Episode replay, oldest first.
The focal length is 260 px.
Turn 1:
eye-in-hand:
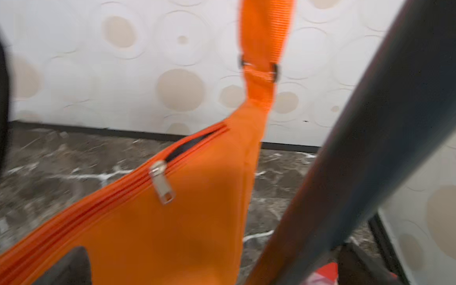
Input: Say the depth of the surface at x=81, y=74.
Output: 49.6 cm
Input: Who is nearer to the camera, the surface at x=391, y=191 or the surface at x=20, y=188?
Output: The surface at x=391, y=191
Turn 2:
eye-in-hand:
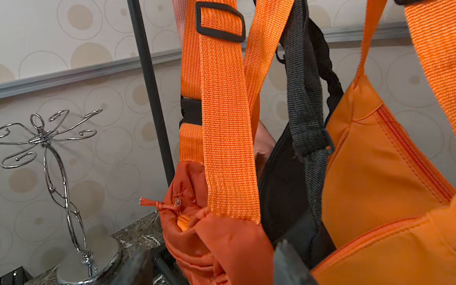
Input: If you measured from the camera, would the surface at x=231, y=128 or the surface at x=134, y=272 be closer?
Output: The surface at x=134, y=272
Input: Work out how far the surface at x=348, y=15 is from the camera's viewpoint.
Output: 57.2 cm
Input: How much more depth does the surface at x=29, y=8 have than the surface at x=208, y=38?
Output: 34.4 cm
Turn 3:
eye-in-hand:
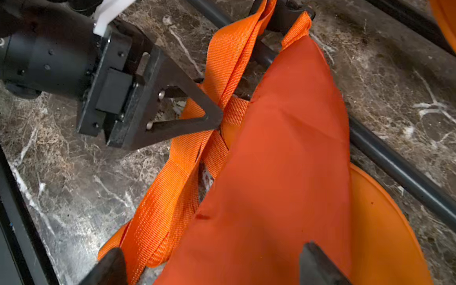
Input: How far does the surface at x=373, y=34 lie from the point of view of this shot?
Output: 32.5 cm
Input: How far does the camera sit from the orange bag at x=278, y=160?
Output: 21.0 cm
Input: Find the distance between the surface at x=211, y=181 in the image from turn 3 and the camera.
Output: 26.2 cm
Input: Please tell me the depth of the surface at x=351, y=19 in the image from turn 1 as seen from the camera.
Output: 43.6 cm
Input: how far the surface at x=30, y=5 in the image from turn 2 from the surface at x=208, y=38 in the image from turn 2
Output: 59.8 cm
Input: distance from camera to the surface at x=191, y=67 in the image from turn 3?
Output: 30.8 cm
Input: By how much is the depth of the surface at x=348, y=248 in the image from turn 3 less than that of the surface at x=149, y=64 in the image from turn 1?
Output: 28.8 cm
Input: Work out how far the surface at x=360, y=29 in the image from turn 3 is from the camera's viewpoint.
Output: 32.7 cm
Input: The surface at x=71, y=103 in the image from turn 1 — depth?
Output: 54.5 cm
